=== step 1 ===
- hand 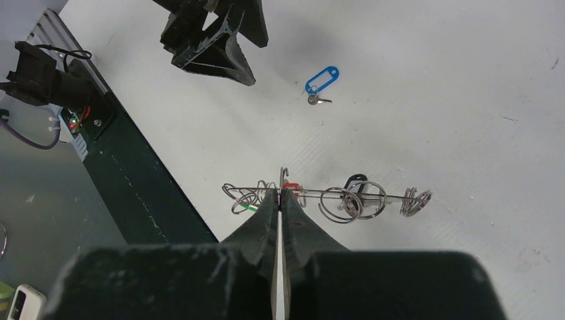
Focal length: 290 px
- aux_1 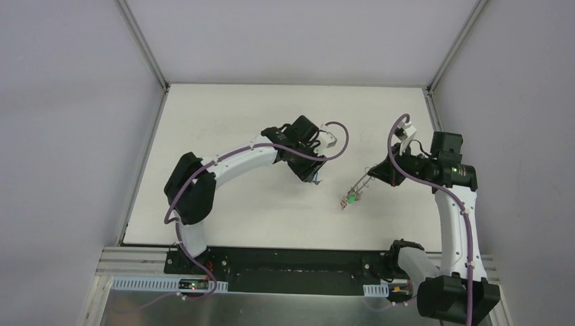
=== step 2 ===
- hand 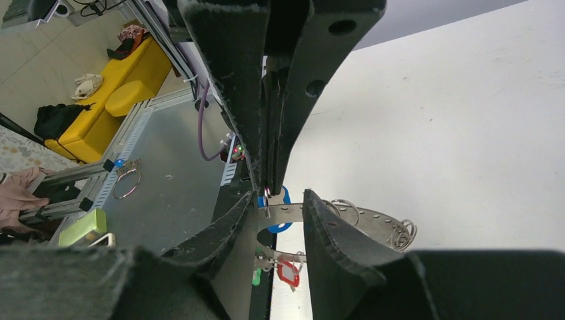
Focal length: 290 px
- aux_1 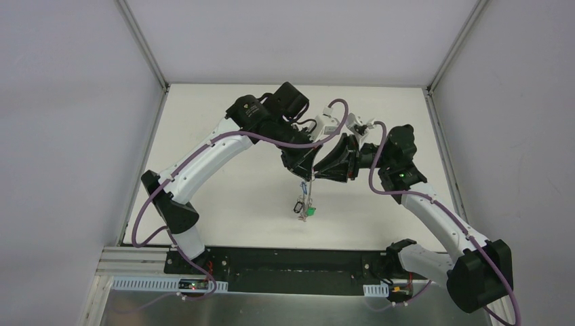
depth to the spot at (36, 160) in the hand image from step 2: 2.091 metres.
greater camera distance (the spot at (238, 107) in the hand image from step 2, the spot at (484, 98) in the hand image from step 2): The spot at (484, 98) in the hand image from step 2.
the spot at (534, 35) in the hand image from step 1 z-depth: 0.300 metres.
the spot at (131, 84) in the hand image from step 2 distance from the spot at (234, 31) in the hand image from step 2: 2.722 metres.
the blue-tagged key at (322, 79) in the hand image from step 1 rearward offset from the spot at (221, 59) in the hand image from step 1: 0.117 metres.
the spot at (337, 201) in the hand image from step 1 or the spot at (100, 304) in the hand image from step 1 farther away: The spot at (337, 201) in the hand image from step 1.
